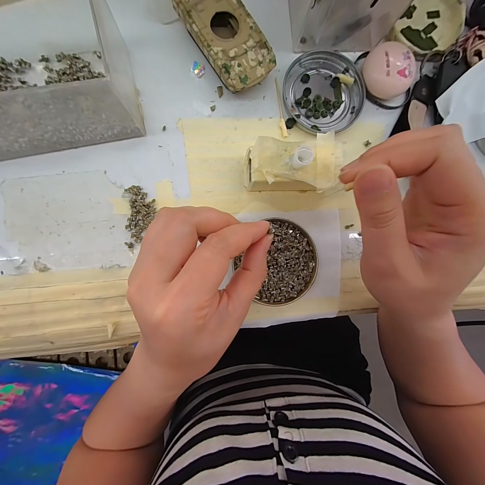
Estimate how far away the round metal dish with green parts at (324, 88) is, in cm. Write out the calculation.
Endpoints: (323, 50), (323, 133)
Real span ≈ 8.1 cm
Span in the image = 133 − 50 = 83 px
Focal length ≈ 220 px
Depth = focal length × real span / span in the image = 220 × 8.1 / 83 = 21.5 cm
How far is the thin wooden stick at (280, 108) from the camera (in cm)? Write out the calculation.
Endpoints: (275, 78), (286, 138)
Real span ≈ 5.9 cm
Span in the image = √((286 − 275)² + (138 − 78)²) = 61 px
Depth = focal length × real span / span in the image = 220 × 5.9 / 61 = 21.3 cm
